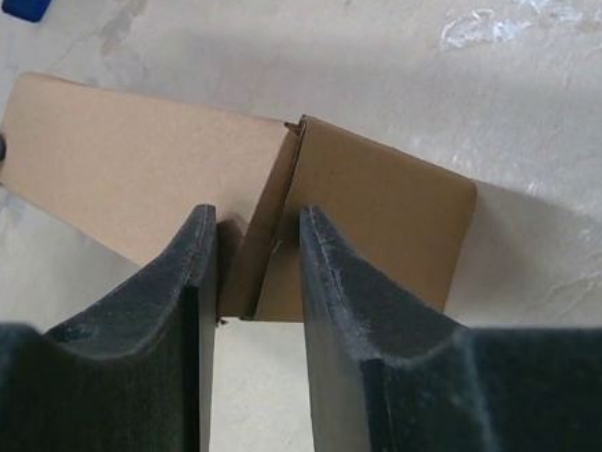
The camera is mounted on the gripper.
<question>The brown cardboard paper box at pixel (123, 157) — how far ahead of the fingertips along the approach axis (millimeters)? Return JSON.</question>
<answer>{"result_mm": 32}</answer>
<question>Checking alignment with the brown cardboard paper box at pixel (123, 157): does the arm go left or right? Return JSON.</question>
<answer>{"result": "left"}</answer>
